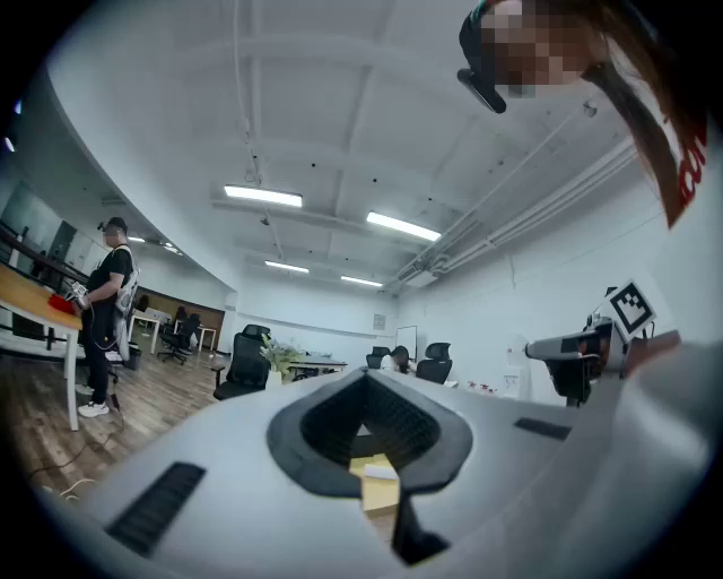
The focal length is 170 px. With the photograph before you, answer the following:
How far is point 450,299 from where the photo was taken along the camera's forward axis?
3.665 meters

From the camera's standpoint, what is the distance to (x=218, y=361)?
3506 millimetres

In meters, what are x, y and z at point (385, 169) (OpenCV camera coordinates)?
(0.381, -1.893, 2.343)

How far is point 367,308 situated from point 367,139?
16.024 feet

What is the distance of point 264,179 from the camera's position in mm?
2525

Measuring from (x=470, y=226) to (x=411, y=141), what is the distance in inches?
70.26

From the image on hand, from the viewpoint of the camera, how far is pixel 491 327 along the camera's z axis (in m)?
2.457

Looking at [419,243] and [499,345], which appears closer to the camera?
[499,345]

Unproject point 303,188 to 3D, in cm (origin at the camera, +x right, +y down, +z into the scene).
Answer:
(-106.7, -185.4, 276.9)

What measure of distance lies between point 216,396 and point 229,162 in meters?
3.429

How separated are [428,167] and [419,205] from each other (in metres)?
0.780

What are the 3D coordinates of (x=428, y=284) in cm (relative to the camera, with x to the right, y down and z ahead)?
(190.9, -13.5, 464.6)

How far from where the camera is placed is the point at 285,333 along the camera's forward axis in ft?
16.601

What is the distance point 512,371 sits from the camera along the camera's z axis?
6.087 ft

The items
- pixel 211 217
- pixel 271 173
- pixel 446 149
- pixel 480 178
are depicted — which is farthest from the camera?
pixel 211 217

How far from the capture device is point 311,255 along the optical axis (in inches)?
183.55

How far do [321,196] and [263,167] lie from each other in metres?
1.152

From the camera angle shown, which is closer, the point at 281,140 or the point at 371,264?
the point at 281,140

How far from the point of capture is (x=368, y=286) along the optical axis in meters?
5.944

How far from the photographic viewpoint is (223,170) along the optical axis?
7.211 feet

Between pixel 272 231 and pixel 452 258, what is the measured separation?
13.106ft

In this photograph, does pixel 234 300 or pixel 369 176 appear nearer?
pixel 369 176

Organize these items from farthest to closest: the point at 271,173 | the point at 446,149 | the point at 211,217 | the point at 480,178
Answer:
the point at 211,217, the point at 271,173, the point at 480,178, the point at 446,149
